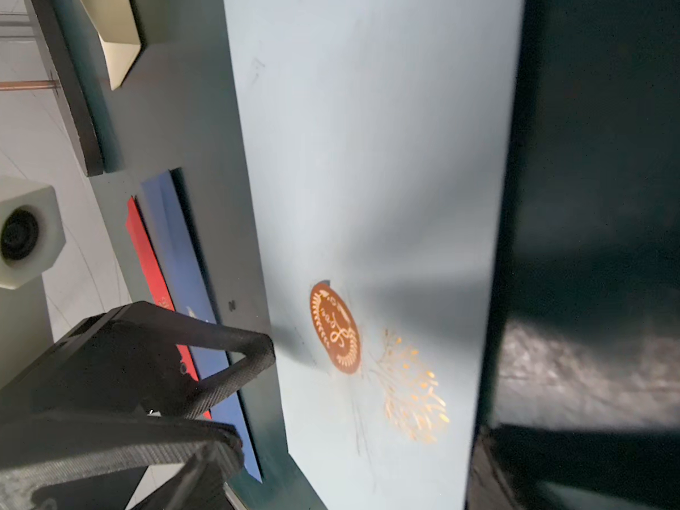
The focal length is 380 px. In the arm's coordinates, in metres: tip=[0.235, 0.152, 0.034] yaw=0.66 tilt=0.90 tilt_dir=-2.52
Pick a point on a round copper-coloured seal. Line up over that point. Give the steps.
Round copper-coloured seal: pixel (337, 328)
Where the gripper would land: (417, 409)
Error right in the picture: about -0.037 m
Error up in the picture: about 0.006 m
Picture right, in the arm's axes = (cos(yaw), sin(yaw)) = (cos(0.66), sin(0.66)) = (0.790, 0.613)
Picture up, in the arm's axes = (-sin(yaw), cos(yaw)) = (-0.613, 0.790)
Move = error right * picture right + error up * picture up = -0.037 * (0.790, 0.613) + 0.006 * (-0.613, 0.790) = (-0.033, -0.018) m
New position = tip + move = (0.235, 0.152) + (-0.033, -0.018) = (0.202, 0.134) m
Length of the move = sqrt((-0.033)^2 + (-0.018)^2) = 0.038 m
Already lined up (within 0.02 m)? 0.038 >= 0.02, so no
